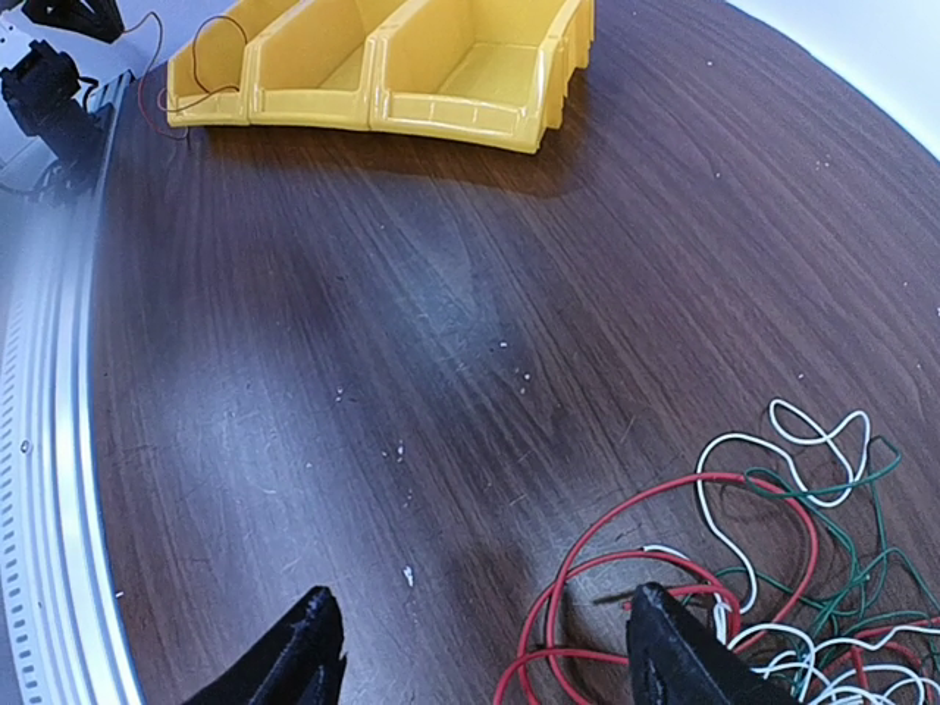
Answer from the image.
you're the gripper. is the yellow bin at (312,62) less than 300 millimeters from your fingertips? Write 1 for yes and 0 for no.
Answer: 0
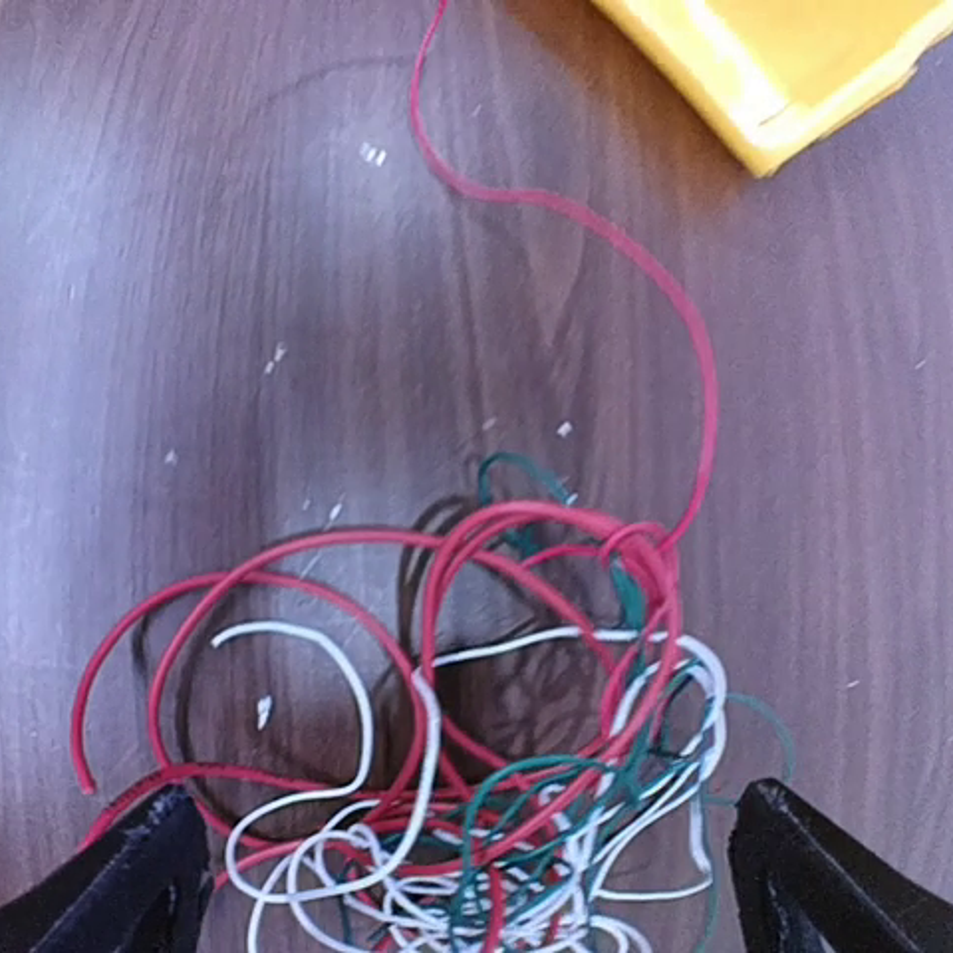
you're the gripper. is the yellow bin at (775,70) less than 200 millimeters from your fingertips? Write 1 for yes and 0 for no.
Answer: 0
